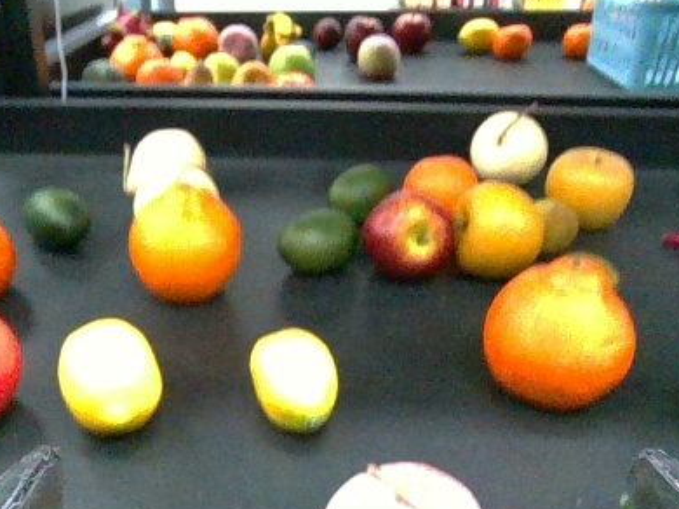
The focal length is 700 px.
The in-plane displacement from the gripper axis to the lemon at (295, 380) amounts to 0.2 centimeters to the left and 19.4 centimeters down.
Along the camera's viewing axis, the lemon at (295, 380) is 45.6 centimeters out.
